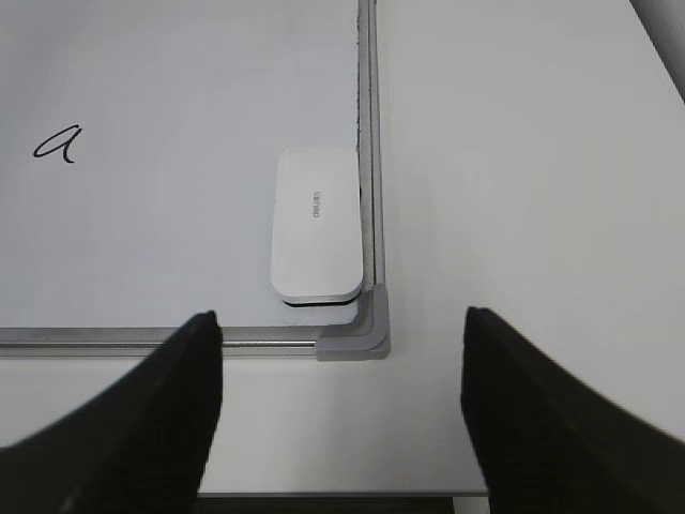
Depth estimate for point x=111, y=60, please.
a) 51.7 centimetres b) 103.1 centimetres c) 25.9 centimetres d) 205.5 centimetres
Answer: a
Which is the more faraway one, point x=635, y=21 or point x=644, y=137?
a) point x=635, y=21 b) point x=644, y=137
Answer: a
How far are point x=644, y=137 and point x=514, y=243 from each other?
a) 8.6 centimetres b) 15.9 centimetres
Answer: b
